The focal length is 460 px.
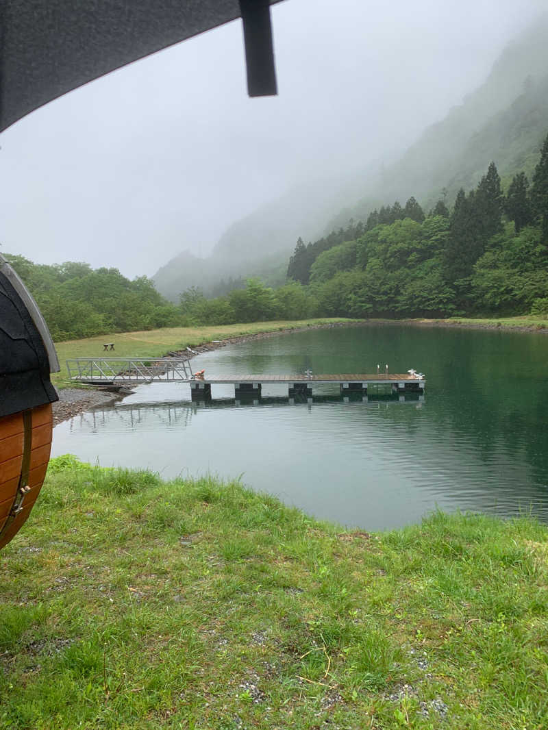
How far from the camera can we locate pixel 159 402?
626 inches

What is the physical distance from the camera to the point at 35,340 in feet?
5.05

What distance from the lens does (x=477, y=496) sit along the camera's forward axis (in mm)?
7730

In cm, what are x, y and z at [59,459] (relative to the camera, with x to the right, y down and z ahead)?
(-329, 145, 716)

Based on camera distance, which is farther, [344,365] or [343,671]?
[344,365]

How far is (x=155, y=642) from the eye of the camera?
7.86ft

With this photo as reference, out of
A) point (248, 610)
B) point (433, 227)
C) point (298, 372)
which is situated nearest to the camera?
point (248, 610)

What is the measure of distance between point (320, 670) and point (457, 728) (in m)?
0.64

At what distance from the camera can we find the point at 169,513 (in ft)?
13.8

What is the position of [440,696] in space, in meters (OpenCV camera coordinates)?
(0.75, 1.48, 2.08)

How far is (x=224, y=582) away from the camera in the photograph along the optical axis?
3057mm

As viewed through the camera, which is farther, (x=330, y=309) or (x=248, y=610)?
(x=330, y=309)

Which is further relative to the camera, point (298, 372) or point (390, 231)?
point (390, 231)

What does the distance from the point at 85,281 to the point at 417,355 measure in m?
38.7

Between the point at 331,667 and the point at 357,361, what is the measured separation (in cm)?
2102

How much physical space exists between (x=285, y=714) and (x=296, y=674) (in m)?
0.26

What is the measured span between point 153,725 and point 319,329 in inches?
1817

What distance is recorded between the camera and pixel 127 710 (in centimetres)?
196

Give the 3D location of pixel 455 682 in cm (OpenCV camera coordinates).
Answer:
(84, 147, 216)

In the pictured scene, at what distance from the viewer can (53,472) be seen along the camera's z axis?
6184 mm

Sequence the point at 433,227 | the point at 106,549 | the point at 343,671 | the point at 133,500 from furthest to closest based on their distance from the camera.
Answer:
the point at 433,227
the point at 133,500
the point at 106,549
the point at 343,671

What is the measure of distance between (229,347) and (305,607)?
98.8ft

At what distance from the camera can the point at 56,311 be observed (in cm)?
3247
